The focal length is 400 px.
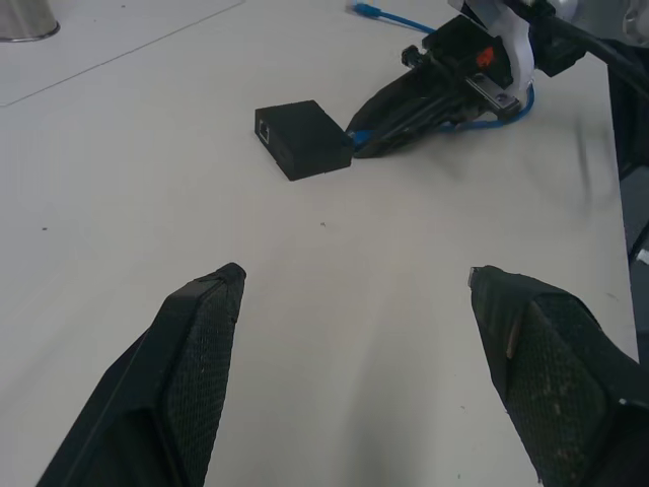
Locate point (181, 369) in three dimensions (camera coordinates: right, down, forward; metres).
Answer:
(-0.023, 0.020, 0.064)

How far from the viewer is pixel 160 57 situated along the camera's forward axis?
0.327 meters

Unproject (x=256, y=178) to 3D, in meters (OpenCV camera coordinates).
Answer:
(-0.041, -0.040, 0.239)

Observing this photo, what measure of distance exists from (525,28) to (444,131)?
8.8 cm

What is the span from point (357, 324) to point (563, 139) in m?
0.251

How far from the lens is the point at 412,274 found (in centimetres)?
20.1

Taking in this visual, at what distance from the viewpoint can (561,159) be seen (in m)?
0.292

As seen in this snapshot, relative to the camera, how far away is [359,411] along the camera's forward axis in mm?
152

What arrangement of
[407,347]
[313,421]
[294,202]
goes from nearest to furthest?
[313,421] → [407,347] → [294,202]

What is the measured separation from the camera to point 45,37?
0.335 meters

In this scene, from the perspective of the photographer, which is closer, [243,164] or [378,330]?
[378,330]

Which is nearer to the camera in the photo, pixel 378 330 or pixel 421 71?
pixel 378 330

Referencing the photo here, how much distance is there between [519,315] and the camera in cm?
7.6

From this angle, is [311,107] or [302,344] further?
[311,107]

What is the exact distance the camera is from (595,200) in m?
0.265

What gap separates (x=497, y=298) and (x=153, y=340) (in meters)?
0.069

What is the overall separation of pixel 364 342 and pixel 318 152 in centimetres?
11.5

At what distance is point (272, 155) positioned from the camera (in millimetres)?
253

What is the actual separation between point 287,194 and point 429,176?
94 mm

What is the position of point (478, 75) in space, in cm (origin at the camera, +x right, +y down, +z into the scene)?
(9.0, -10.0, 23.4)

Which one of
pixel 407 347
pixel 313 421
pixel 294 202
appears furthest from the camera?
pixel 294 202

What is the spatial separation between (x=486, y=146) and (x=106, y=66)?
29.8cm

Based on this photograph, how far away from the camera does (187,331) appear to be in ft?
0.226
